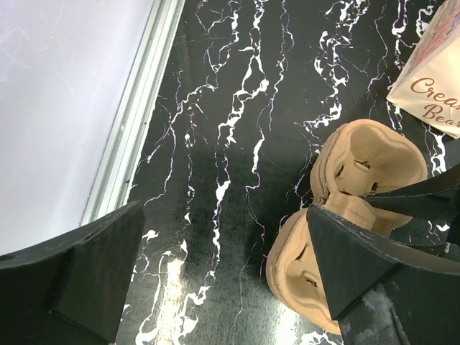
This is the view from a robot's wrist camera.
[request] Compute the lateral displacement of the cream paper bag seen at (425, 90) from the center of the fingertips. No need to be exact.
[reply] 245 mm right
[request] How far is the cream paper bag beyond where the jaws currently end, along the gripper axis? No need to be exact.
[reply] 226 mm
